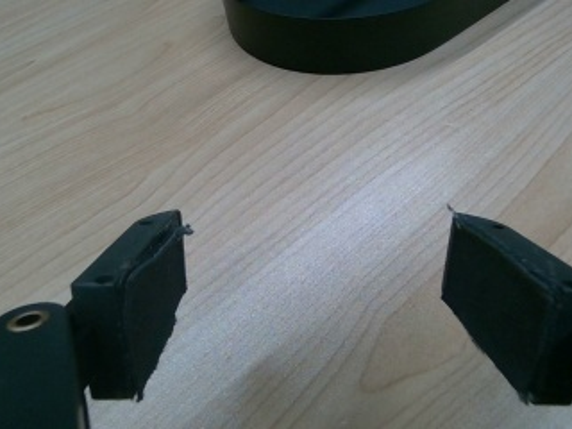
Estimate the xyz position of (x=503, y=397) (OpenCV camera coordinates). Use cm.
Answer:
(6.4, 5.4, 11.5)

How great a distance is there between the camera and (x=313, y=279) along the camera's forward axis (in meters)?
0.143

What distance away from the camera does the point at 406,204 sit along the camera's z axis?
0.515 ft

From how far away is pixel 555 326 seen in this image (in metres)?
0.067

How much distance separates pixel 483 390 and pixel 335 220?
0.247ft

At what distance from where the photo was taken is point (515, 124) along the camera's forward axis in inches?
6.87

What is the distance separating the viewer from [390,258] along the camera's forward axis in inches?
5.70

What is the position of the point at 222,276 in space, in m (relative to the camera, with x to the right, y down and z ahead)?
(-0.024, 0.024, 0.148)

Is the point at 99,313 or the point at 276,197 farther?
the point at 276,197

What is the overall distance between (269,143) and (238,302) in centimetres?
8.0

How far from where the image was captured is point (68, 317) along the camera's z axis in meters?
0.066

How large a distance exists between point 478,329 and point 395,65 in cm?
16.1

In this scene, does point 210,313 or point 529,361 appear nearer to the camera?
point 529,361

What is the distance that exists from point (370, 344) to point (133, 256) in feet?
0.280

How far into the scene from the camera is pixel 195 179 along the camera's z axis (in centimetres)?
17.7

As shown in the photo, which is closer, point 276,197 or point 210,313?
point 210,313

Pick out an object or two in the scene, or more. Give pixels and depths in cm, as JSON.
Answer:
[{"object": "tray", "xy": [345, 42], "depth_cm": 19.4}]

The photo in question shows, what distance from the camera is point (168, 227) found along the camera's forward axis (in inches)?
3.57
